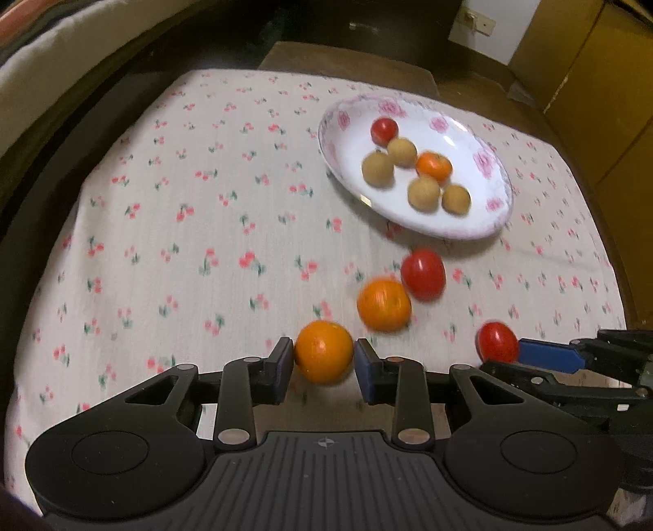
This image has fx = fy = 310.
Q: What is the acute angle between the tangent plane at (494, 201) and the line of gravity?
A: 38°
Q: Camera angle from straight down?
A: 30°
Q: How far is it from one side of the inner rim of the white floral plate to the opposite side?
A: 7.0 inches
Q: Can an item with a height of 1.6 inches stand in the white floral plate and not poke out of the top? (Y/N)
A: N
